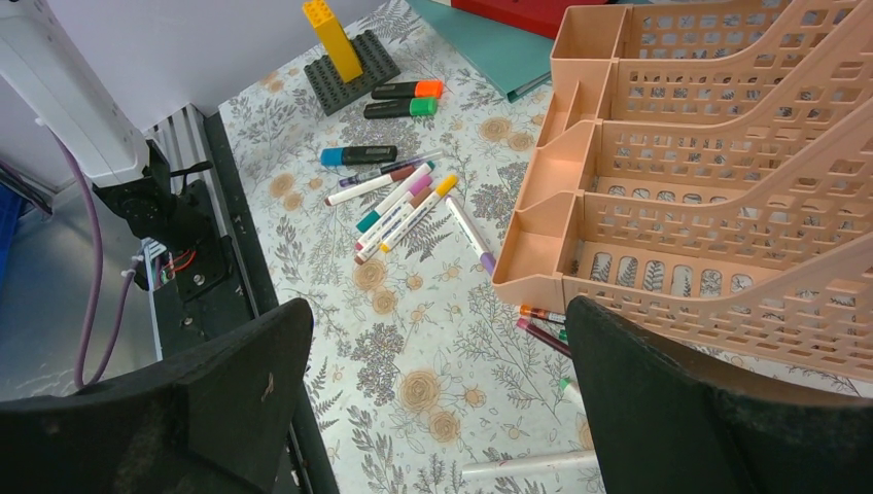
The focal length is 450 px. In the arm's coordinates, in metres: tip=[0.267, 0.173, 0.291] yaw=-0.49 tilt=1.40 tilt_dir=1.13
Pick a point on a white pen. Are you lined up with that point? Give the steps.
White pen: pixel (425, 206)
Where the gripper would land, going straight down: (534, 428)
Error right in the picture ≈ -0.100 m
Error up in the picture ≈ 0.246 m
Picture right, in the arm's axes = (cos(yaw), sin(yaw)) = (cos(-0.49), sin(-0.49)) = (0.882, -0.471)
Picture up, in the arm's axes = (-sin(yaw), cos(yaw)) = (0.471, 0.882)
Move = error right × picture right + error up × picture up = -0.100 × (0.882, -0.471) + 0.246 × (0.471, 0.882) = (0.028, 0.264) m
Goal = tip + move = (0.267, 0.173) + (0.028, 0.264) = (0.295, 0.437) m
Distance to move = √(0.028² + 0.264²) = 0.265 m
Lined up (within 0.02 m)? 0.265 ≥ 0.02, so no
